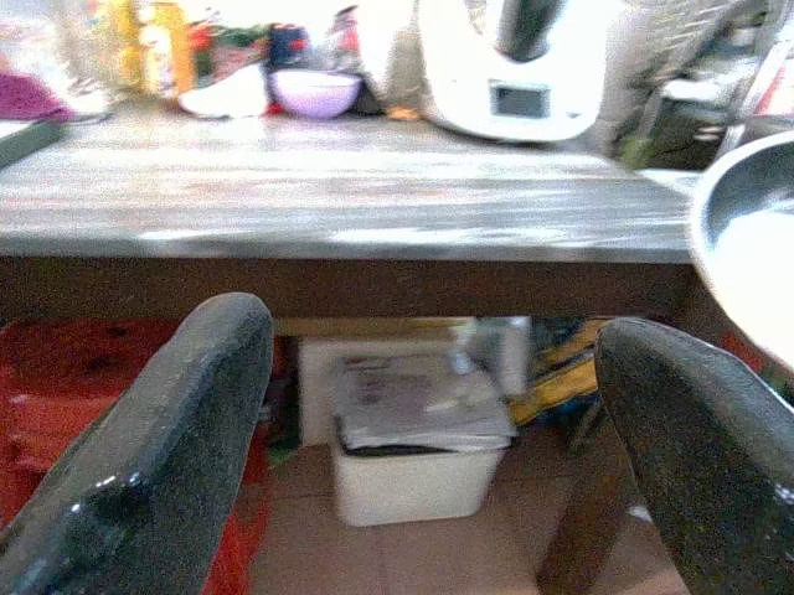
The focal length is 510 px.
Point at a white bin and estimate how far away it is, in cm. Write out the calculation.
Pixel: (403, 489)
Endpoints: (335, 482), (487, 490)
Span in the image = √((487 - 335)² + (490 - 482)²) = 152 px
Actual span ≈ 29.6 cm
Distance = focal length · actual span / span in the image = 510 · 29.6 / 152 = 99.3 cm
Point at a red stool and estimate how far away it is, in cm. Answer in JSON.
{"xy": [56, 405], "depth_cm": 58.5}
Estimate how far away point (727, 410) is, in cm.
6.7
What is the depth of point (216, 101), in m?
0.791
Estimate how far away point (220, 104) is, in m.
0.789
